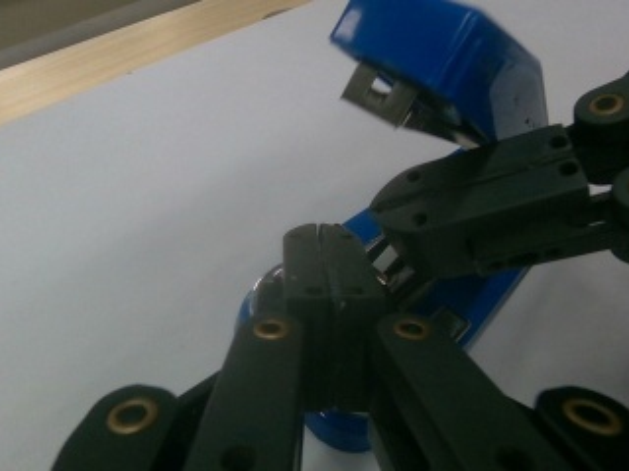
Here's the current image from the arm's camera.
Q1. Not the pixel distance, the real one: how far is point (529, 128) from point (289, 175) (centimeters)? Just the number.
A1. 10.1

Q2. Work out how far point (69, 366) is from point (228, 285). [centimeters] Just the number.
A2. 5.5

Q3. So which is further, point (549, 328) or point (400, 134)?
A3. point (400, 134)

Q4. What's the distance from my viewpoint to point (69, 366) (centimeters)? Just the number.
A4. 12.2

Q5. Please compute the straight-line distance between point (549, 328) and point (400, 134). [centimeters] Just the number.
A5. 10.7

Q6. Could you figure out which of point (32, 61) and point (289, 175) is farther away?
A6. point (32, 61)

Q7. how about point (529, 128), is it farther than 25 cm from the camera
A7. No

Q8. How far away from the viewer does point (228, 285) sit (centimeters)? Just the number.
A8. 14.5

